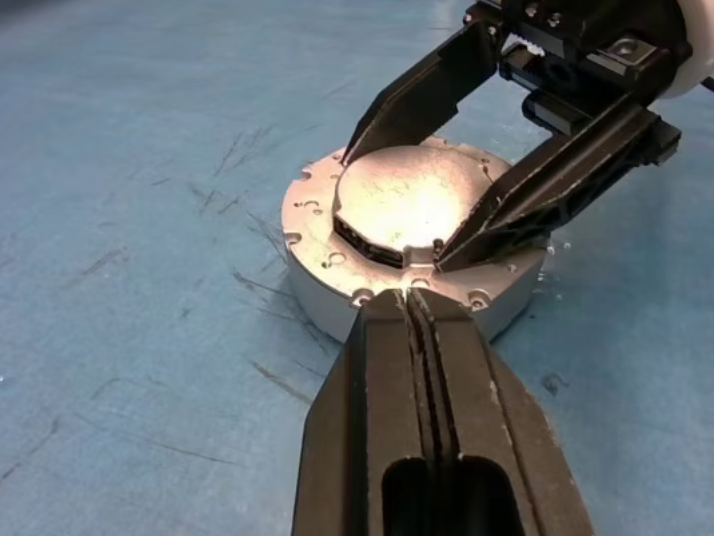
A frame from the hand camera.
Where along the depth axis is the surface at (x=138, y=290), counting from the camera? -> approx. 20.4 centimetres
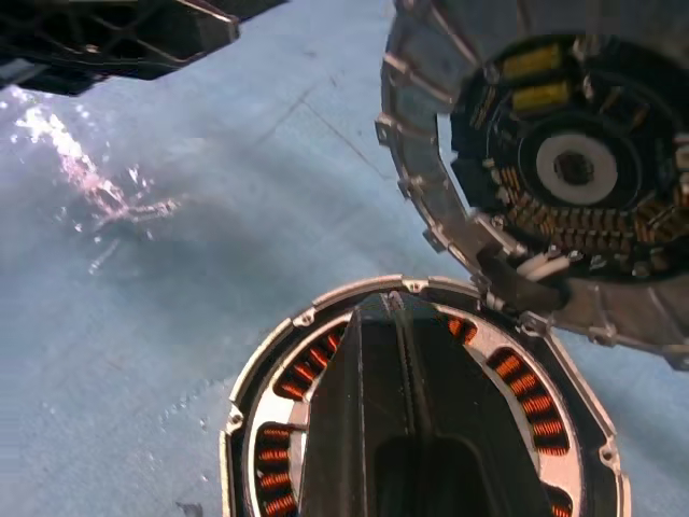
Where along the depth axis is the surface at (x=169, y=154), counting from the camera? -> approx. 24.3 centimetres
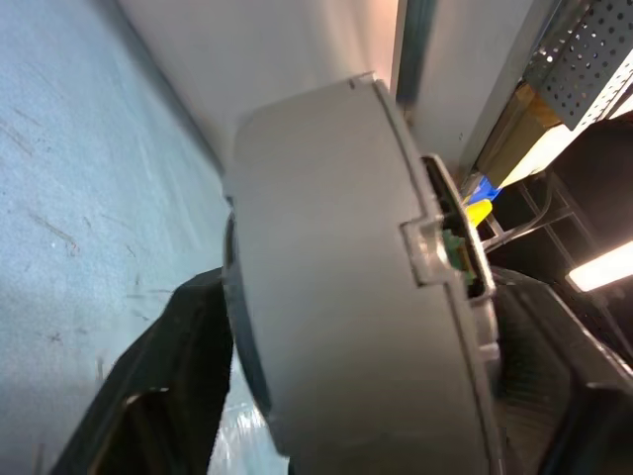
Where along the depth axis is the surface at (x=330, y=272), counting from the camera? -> approx. 6.3 centimetres
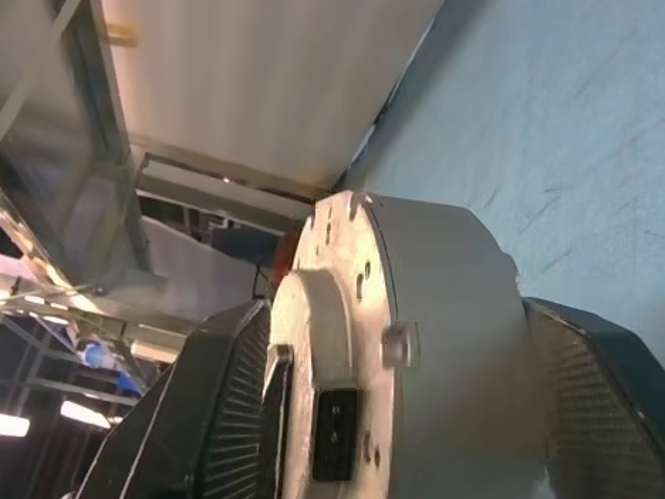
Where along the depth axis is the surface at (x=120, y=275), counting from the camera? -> approx. 105.3 centimetres
